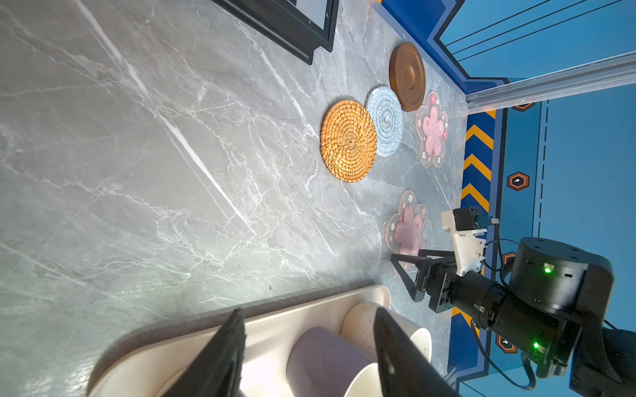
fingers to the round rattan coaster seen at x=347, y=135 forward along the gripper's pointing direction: 25.0 cm
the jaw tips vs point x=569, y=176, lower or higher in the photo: lower
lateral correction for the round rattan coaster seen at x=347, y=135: right by 5.7 cm
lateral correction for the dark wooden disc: right
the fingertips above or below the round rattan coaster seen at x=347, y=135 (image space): below
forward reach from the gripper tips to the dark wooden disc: 38.8 cm
